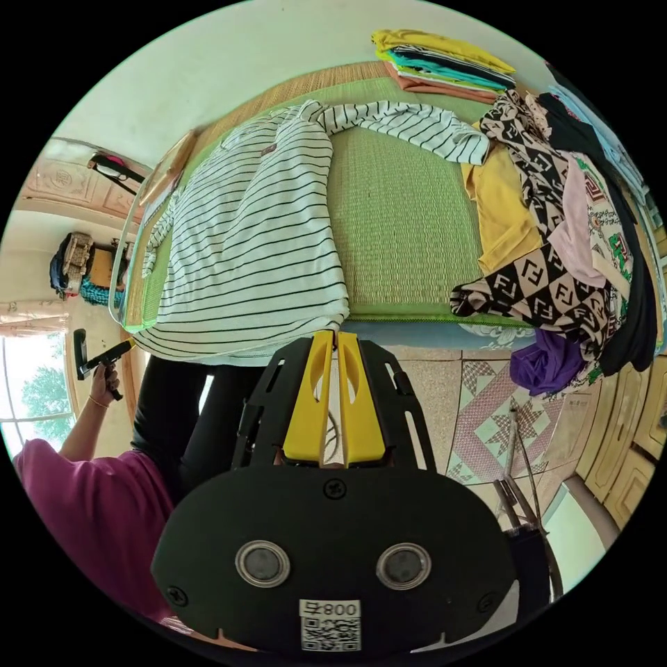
The spot at column 287, row 244 — depth, in centimeters?
26.8

How far do you reckon the spot at column 431, row 253 is from the spot at column 393, row 294, in centimeters?
7.3

What is the distance between the camera and the spot at column 481, row 473, in centimeters?
57.6

What's the range from the camera to the spot at column 482, row 249, in centimeters?
18.6

What's the depth of the spot at column 462, row 183 in this frame, in centimeters?
19.1

Taking 10cm as the threshold, is the spot at column 431, row 253 beyond it from the camera? Write 1 for yes and 0 for no.
1

Distance, the spot at column 482, row 249 to the spot at column 490, row 229, in centimeters?
2.8

